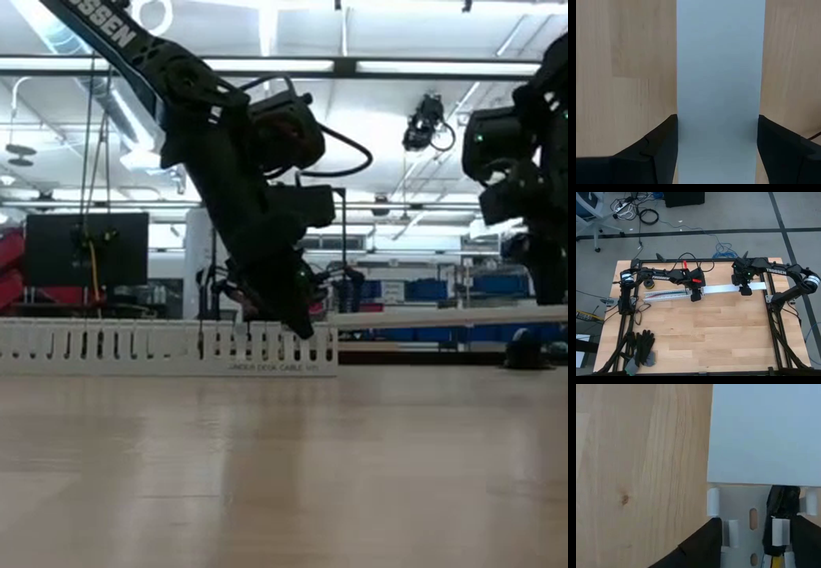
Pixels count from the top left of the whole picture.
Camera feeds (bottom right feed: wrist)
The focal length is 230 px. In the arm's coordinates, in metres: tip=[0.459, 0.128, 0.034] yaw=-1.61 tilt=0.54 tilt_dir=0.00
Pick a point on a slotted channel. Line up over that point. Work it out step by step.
Slotted channel: at (752, 517)
Where the gripper would land: (753, 527)
Error right in the picture ≈ 0.000 m
Error up in the picture ≈ 0.005 m
Picture right, in the arm's axes = (cos(yaw), sin(yaw)) = (cos(-1.61), sin(-1.61)) = (-0.039, -0.999)
Picture up, in the arm's axes = (-sin(yaw), cos(yaw)) = (0.999, -0.039)
Move = error right · picture right + error up · picture up = 0.000 · (-0.039, -0.999) + 0.005 · (0.999, -0.039) = (0.005, 0.000) m
Target = tip + move = (0.459, 0.128) + (0.005, 0.000) = (0.464, 0.128) m
Distance to move = √(0.005² + 0.000²) = 0.005 m
Lined up before moving (within 0.02 m)? 0.005 < 0.02, so yes
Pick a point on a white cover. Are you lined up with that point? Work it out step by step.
White cover: at (766, 423)
Where the gripper would land: (753, 527)
Error right in the picture ≈ 0.005 m
Error up in the picture ≈ 0.044 m
Picture right, in the arm's axes = (cos(yaw), sin(yaw)) = (cos(-1.61), sin(-1.61)) = (-0.039, -0.999)
Picture up, in the arm's axes = (-sin(yaw), cos(yaw)) = (0.999, -0.039)
Move = error right · picture right + error up · picture up = 0.005 · (-0.039, -0.999) + 0.044 · (0.999, -0.039) = (0.044, -0.007) m
Target = tip + move = (0.459, 0.128) + (0.044, -0.007) = (0.503, 0.121) m
Distance to move = √(0.044² + (-0.007)²) = 0.045 m
Lined up (within 0.02 m)? 0.045 ≥ 0.02, so no
